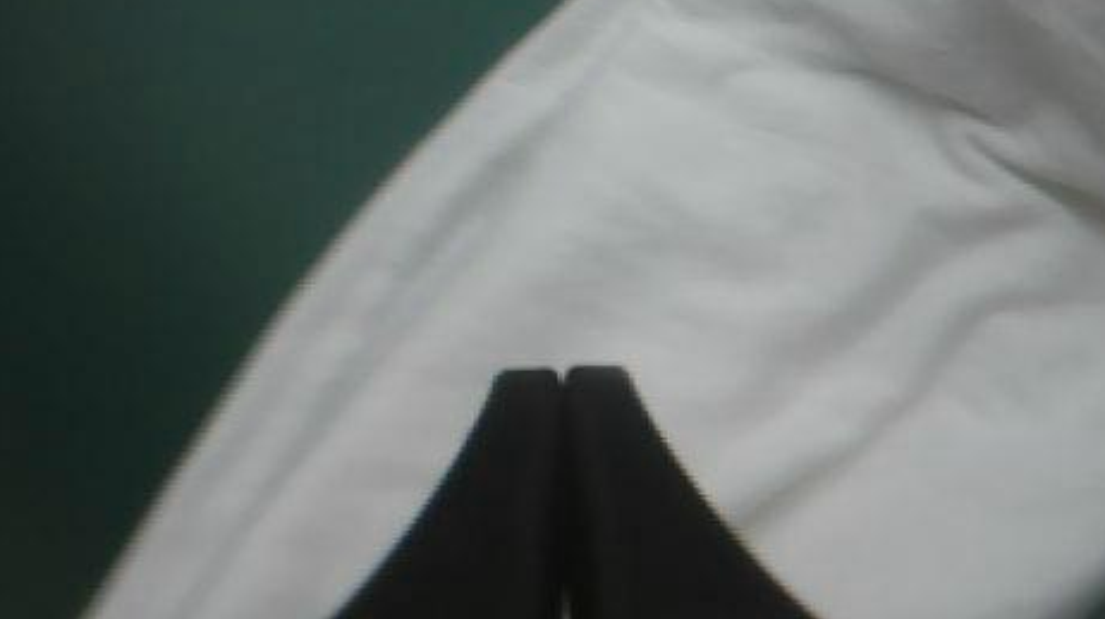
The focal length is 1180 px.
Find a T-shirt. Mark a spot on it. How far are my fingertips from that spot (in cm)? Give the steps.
Where the fingertips would meet: pixel (570, 452), depth ≈ 12.0 cm
T-shirt: pixel (876, 178), depth ≈ 26.2 cm
Ahead = object depth - fingertip depth = 26.2 - 12.0 = 14.2 cm
Right of the fingertips ≈ 6.9 cm
Down from the fingertips ≈ -2.4 cm
Straight-line distance = sqrt(ahead^2 + right^2 + down^2) = sqrt(14.2^2 + 6.9^2 + (-2.4)^2) = 16.0 cm
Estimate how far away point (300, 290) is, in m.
0.275
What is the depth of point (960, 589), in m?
0.230
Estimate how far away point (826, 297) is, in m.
0.255
